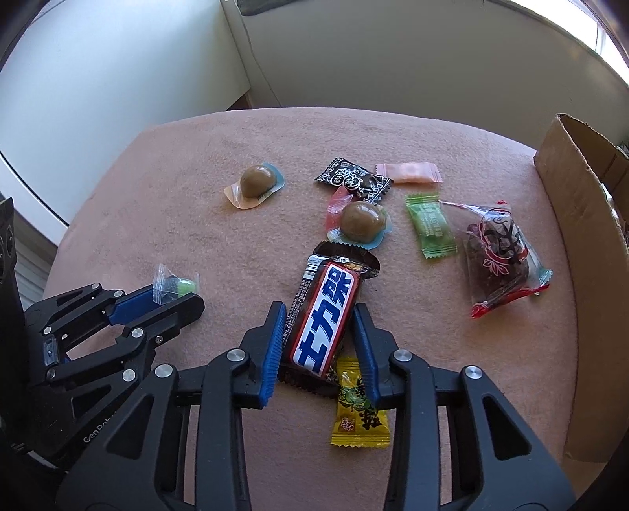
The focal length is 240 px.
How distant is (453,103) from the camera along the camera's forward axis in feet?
1.48

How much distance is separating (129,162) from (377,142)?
14.09 inches

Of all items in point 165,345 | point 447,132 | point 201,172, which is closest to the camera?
point 165,345

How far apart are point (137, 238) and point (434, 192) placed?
255mm

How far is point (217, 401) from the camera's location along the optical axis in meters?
0.05

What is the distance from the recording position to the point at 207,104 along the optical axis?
19.54 inches

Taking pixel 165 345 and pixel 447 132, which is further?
pixel 447 132

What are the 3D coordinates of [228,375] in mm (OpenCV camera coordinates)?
(-28, 41, 66)

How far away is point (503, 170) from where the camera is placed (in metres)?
0.15

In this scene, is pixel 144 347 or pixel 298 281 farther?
pixel 298 281

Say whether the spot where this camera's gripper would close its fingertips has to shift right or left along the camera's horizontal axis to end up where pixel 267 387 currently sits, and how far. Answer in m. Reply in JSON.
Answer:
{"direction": "left", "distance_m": 0.017}

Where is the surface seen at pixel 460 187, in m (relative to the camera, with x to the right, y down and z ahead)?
(0.106, -0.045, 0.151)

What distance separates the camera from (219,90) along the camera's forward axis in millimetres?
510

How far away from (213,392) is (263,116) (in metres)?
0.27

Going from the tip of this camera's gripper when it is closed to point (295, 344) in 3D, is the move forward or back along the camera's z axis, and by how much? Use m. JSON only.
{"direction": "back", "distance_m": 0.027}

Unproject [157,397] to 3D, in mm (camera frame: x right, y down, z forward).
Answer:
(-48, 46, 51)

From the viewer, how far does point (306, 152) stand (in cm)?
19.5

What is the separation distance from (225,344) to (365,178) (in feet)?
0.45

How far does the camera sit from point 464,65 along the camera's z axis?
0.35m

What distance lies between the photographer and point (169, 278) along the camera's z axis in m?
0.13

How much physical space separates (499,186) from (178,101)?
1.967ft

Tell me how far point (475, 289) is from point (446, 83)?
55.8 cm

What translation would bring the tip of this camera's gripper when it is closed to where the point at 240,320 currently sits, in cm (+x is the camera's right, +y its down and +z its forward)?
(-4.6, 0.6, 0.3)

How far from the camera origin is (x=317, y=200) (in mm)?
167

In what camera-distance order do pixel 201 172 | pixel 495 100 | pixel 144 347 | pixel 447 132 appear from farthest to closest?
pixel 495 100, pixel 201 172, pixel 447 132, pixel 144 347

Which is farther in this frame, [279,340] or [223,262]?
[223,262]

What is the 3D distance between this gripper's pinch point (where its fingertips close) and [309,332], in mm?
25
